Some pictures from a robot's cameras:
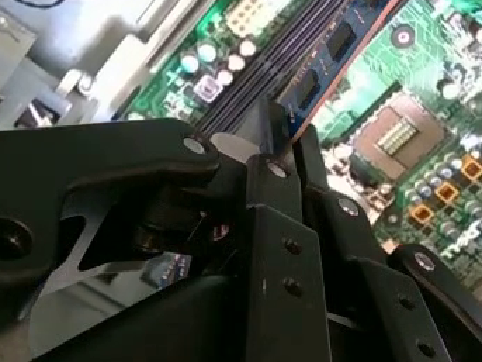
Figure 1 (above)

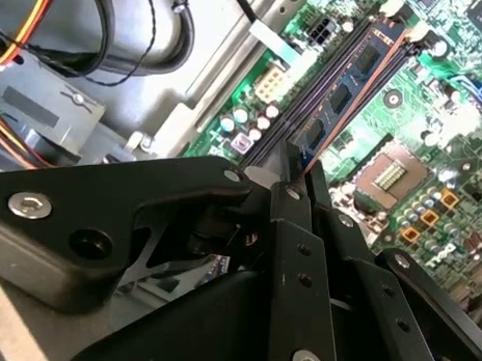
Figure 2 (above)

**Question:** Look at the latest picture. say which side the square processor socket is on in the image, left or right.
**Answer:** Right

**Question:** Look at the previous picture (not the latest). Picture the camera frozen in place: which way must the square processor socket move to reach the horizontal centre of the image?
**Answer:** Left

